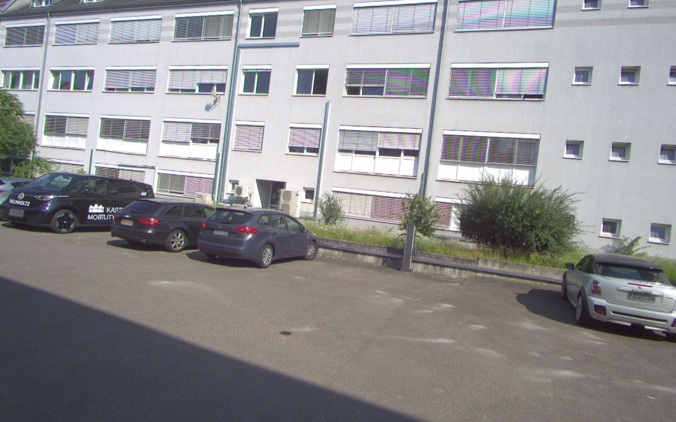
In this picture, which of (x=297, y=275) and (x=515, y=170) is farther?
(x=515, y=170)

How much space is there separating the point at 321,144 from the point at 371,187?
3540mm

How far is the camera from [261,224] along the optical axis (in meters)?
9.66

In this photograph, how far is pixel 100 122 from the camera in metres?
25.5

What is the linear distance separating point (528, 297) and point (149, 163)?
22.4m

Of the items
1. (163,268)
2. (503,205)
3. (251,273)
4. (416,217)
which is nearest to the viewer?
(163,268)

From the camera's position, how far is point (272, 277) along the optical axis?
8.56 m

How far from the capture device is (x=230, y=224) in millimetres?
9243

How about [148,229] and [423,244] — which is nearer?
[148,229]

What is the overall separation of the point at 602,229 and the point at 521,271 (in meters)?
6.84

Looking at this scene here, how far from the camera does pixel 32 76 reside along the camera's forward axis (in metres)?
28.8

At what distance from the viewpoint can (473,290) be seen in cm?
974

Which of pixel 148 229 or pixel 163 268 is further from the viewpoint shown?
pixel 148 229

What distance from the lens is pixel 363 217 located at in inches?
748

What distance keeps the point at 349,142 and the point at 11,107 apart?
22.9 m

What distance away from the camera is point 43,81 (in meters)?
27.4

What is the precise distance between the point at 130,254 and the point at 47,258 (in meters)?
2.04

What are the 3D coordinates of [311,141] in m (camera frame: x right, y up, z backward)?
(-1.37, 3.53, -20.14)

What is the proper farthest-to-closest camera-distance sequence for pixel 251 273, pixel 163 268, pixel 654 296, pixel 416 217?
pixel 416 217, pixel 251 273, pixel 163 268, pixel 654 296

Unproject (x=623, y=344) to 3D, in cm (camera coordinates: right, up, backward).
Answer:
(480, -215, -613)

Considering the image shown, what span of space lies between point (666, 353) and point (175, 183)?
2321cm

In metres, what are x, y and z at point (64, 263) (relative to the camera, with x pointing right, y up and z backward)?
(-5.29, -0.97, -7.45)

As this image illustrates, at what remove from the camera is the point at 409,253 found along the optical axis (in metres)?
12.1
